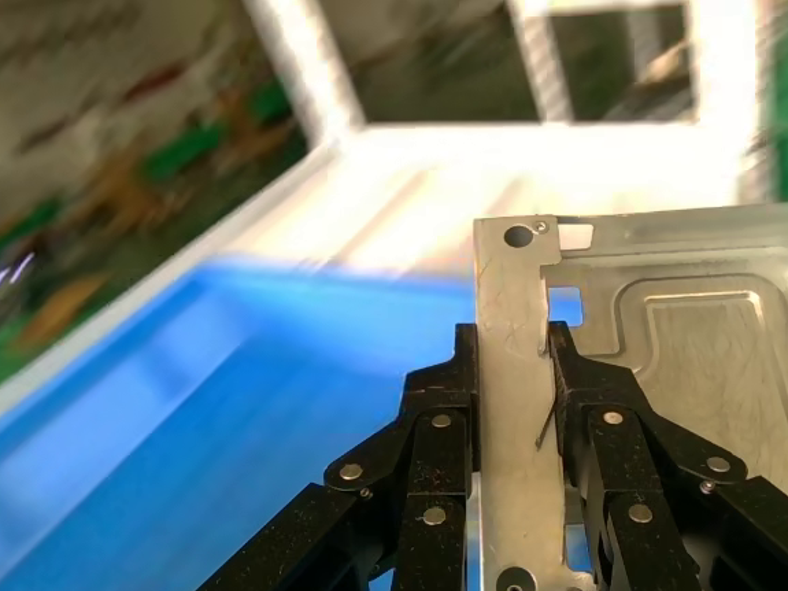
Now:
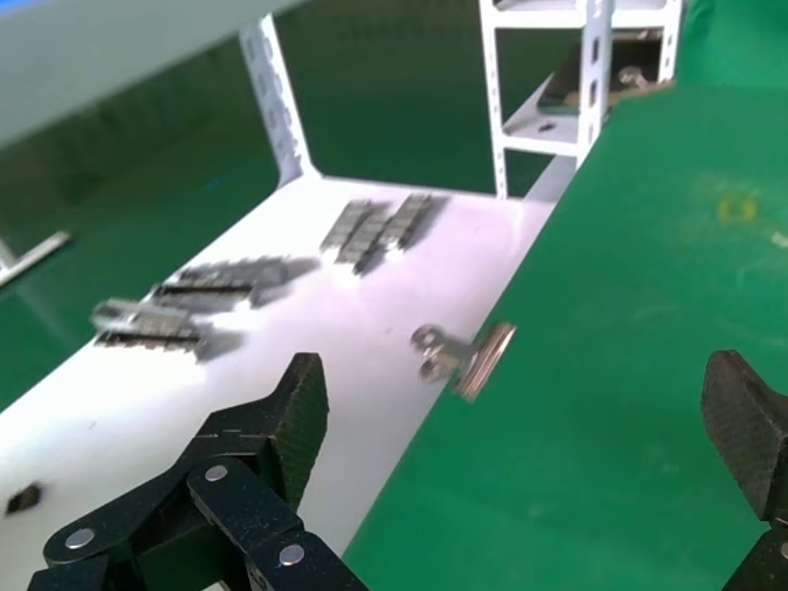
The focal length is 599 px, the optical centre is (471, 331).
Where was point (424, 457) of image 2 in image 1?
out of view
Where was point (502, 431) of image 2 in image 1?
out of view
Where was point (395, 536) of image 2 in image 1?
out of view
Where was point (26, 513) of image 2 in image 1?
out of view
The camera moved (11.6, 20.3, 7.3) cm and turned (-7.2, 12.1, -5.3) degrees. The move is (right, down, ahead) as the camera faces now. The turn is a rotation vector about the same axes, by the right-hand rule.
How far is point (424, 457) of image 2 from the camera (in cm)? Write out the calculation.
In image 1: out of view, so can't triangulate
Depth by eye ≈ 36.5 cm
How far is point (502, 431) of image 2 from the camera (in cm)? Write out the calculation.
In image 1: out of view, so can't triangulate
Depth by eye ≈ 37.4 cm
